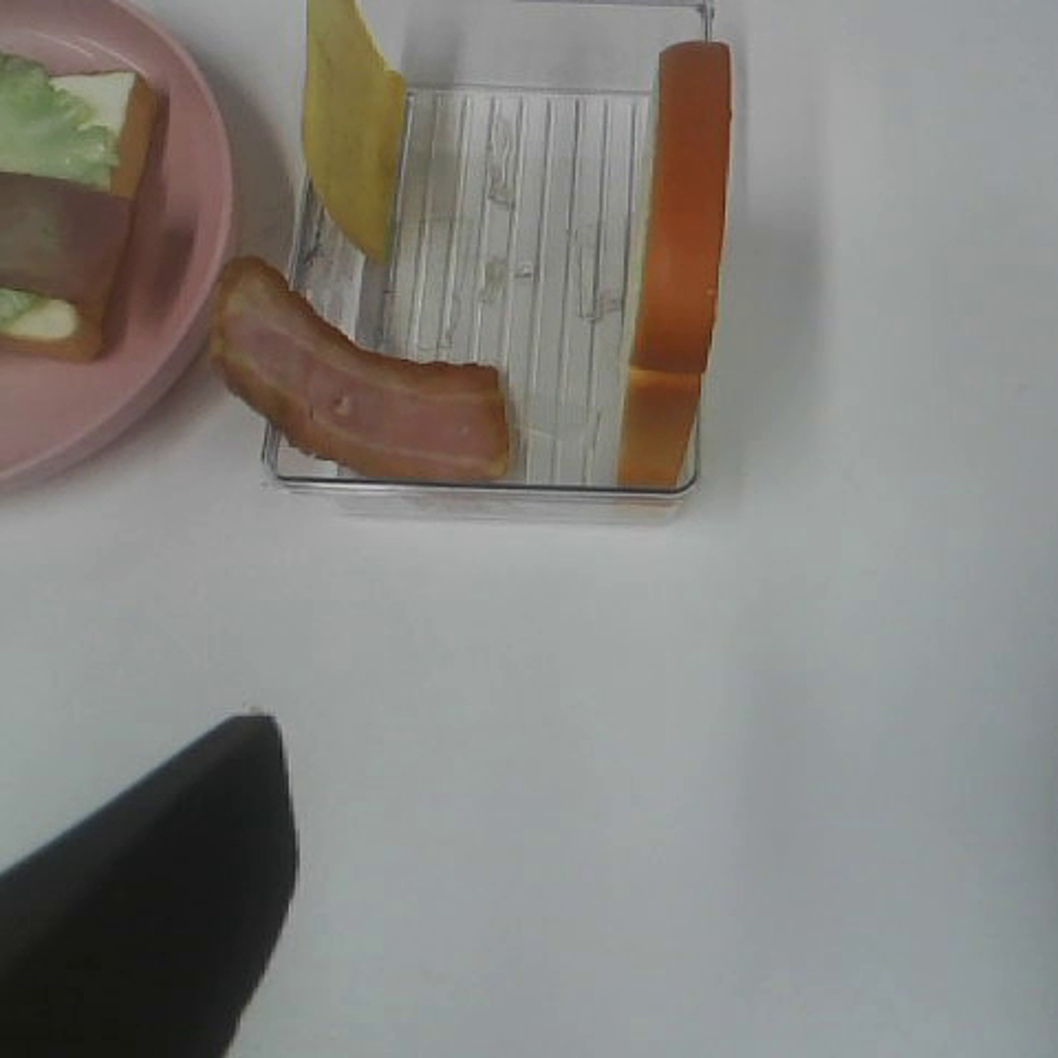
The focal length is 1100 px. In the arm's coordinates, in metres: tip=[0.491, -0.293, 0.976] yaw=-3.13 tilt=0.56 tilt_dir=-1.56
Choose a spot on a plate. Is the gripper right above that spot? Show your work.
Plate: at (36, 417)
Going straight down, the gripper lands at: (649, 733)
Gap right in the image ≈ -0.212 m
Gap up in the image ≈ 0.107 m
Image right, in the arm's axes = (cos(yaw), sin(yaw)) = (cos(-3.13), sin(-3.13)) = (-1.000, -0.012)
Image up, in the arm's axes = (-sin(yaw), cos(yaw)) = (0.012, -1.000)
Move = gap right · image right + gap up · image up = -0.212 · (-1.000, -0.012) + 0.107 · (0.012, -1.000) = (0.213, -0.104) m
Goal = tip + move = (0.491, -0.293) + (0.213, -0.104) = (0.704, -0.397) m
Distance to move = √(0.213² + (-0.104)²) = 0.237 m
Lined up (within 0.02 m)? 0.237 ≥ 0.02, so no
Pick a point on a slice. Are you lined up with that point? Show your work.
Slice: at (389, 417)
Going straight down, the gripper lands at: (649, 733)
Gap right in the image ≈ -0.085 m
Gap up in the image ≈ 0.102 m
Image right, in the arm's axes = (cos(yaw), sin(yaw)) = (cos(-3.13), sin(-3.13)) = (-1.000, -0.012)
Image up, in the arm's axes = (-sin(yaw), cos(yaw)) = (0.012, -1.000)
Move = gap right · image right + gap up · image up = -0.085 · (-1.000, -0.012) + 0.102 · (0.012, -1.000) = (0.086, -0.101) m
Goal = tip + move = (0.491, -0.293) + (0.086, -0.101) = (0.577, -0.394) m
Distance to move = √(0.086² + (-0.101)²) = 0.133 m
Lined up (within 0.02 m)? 0.133 ≥ 0.02, so no
